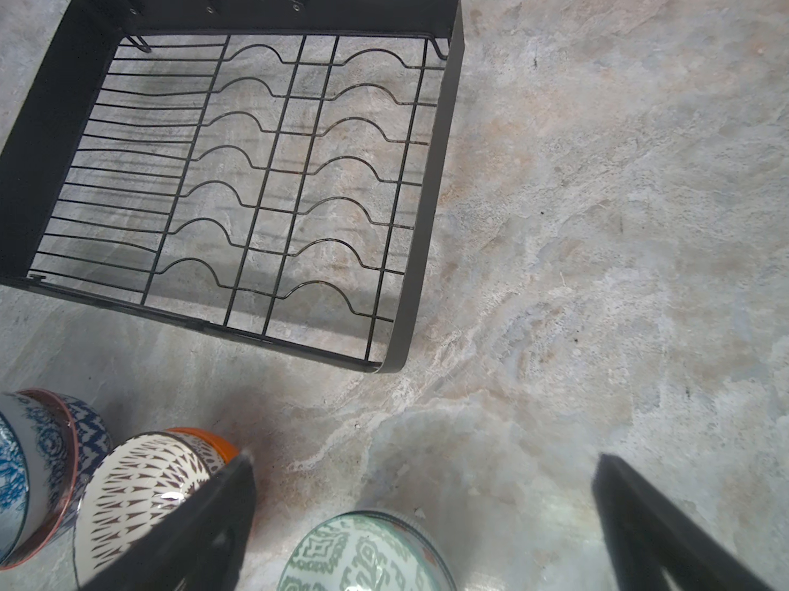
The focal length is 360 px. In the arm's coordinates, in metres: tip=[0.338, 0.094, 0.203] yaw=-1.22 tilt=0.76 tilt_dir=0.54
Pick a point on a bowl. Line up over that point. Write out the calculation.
Bowl: pixel (369, 549)
Where the gripper would land: (467, 411)
Error right in the picture ≈ -0.055 m
Error up in the picture ≈ -0.065 m
Picture right, in the arm's axes = (cos(yaw), sin(yaw)) = (cos(-1.22), sin(-1.22)) = (0.344, -0.939)
Picture up, in the arm's axes = (-sin(yaw), cos(yaw)) = (0.939, 0.344)
Move = error right × picture right + error up × picture up = -0.055 × (0.344, -0.939) + (-0.065) × (0.939, 0.344) = (-0.080, 0.029) m
Target = tip + move = (0.338, 0.094) + (-0.080, 0.029) = (0.258, 0.123) m
Distance to move = √((-0.080)² + 0.029²) = 0.085 m
Lined up before the move (within 0.02 m)? 0.085 ≥ 0.02, so no
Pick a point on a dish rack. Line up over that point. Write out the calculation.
Dish rack: pixel (212, 190)
Where the gripper would land: (467, 411)
Error right in the picture ≈ -0.247 m
Error up in the picture ≈ 0.193 m
Picture right, in the arm's axes = (cos(yaw), sin(yaw)) = (cos(-1.22), sin(-1.22)) = (0.344, -0.939)
Picture up, in the arm's axes = (-sin(yaw), cos(yaw)) = (0.939, 0.344)
Move = error right × picture right + error up × picture up = -0.247 × (0.344, -0.939) + 0.193 × (0.939, 0.344) = (0.096, 0.298) m
Target = tip + move = (0.338, 0.094) + (0.096, 0.298) = (0.434, 0.392) m
Distance to move = √(0.096² + 0.298²) = 0.313 m
Lined up before the move (within 0.02 m)? 0.313 ≥ 0.02, so no
